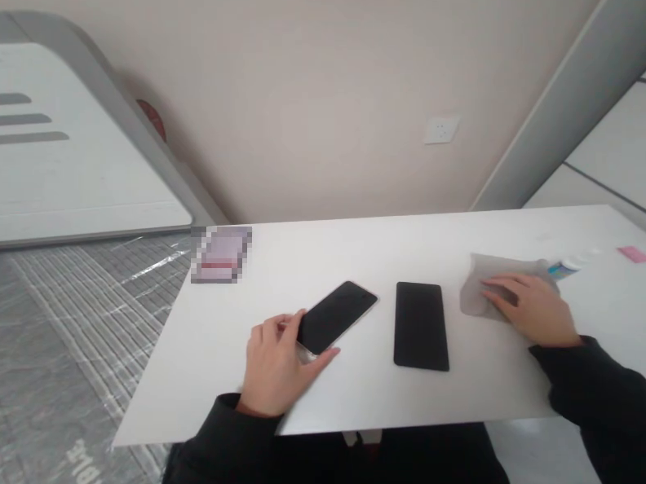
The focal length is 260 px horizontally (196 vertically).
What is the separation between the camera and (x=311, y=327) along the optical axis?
1.322 ft

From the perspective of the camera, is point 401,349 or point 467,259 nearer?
point 401,349

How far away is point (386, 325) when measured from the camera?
0.383 metres

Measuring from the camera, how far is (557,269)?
38.2cm

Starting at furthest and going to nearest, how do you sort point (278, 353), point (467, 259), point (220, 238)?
point (220, 238) > point (467, 259) > point (278, 353)

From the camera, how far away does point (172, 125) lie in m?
0.688

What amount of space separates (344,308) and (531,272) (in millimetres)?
331

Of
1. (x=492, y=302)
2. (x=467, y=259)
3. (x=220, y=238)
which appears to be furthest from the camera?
(x=220, y=238)

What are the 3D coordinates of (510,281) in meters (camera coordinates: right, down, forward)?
(0.288, 0.082, 0.375)

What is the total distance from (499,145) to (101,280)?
4.141ft

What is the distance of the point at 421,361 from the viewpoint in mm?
341

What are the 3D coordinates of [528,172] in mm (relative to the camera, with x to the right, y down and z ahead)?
(622, -278, 728)

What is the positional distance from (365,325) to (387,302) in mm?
59

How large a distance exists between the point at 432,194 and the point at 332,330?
769 millimetres

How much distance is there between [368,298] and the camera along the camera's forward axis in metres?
0.418

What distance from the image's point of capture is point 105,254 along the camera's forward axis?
0.807m

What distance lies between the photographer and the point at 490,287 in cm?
39.5

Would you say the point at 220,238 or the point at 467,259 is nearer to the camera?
the point at 467,259

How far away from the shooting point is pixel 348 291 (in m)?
0.427

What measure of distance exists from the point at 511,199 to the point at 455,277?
60.6cm

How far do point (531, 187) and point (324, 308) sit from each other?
0.798 metres

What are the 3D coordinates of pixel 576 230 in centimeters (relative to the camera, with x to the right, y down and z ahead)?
(51.0, -3.1, 47.8)
